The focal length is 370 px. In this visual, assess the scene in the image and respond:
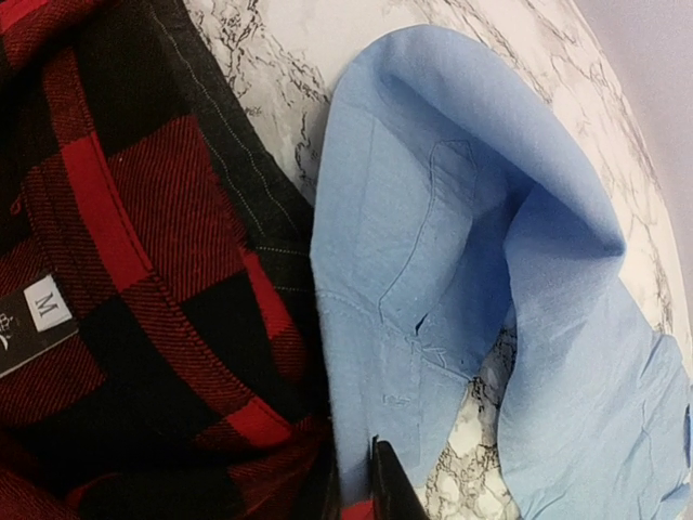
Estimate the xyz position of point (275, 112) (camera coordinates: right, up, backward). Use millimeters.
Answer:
(-33, 65, -142)

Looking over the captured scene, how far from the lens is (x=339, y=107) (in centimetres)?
14.5

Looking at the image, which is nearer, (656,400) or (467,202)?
(467,202)

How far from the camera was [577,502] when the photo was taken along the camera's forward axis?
20.5cm

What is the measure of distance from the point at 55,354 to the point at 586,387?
0.912 ft

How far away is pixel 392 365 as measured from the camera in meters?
0.142

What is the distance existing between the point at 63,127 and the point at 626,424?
0.386m

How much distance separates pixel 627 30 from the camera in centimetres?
24.9

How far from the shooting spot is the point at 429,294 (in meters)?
0.155

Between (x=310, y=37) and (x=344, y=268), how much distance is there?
112mm

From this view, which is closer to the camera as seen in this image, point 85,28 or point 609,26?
point 85,28

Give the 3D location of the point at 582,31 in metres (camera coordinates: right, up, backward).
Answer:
(0.217, 0.224, -0.251)

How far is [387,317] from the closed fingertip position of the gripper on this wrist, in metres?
0.062

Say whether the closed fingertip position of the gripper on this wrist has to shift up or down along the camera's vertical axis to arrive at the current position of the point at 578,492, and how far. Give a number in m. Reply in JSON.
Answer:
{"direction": "down", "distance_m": 0.118}

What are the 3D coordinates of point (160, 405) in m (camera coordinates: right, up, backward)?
(-0.044, -0.031, -0.071)

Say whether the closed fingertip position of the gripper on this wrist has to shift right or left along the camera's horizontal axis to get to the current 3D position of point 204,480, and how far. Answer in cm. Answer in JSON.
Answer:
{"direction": "left", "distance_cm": 3.8}

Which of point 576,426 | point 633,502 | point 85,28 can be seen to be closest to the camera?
point 85,28

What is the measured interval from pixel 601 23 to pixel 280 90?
1.215ft

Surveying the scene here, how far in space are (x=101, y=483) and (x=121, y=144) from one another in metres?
0.081

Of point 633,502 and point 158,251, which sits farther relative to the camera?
point 633,502

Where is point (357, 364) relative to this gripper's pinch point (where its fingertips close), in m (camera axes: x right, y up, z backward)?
(0.001, 0.020, -0.029)

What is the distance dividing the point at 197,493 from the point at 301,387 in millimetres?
40

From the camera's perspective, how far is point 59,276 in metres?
0.062

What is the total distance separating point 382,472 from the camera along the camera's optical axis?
73 mm

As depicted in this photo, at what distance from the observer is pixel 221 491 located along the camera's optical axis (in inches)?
2.95

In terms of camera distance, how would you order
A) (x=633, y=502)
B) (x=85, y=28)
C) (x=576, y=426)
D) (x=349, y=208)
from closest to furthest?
(x=85, y=28)
(x=349, y=208)
(x=576, y=426)
(x=633, y=502)

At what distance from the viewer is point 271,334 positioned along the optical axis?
0.089 meters
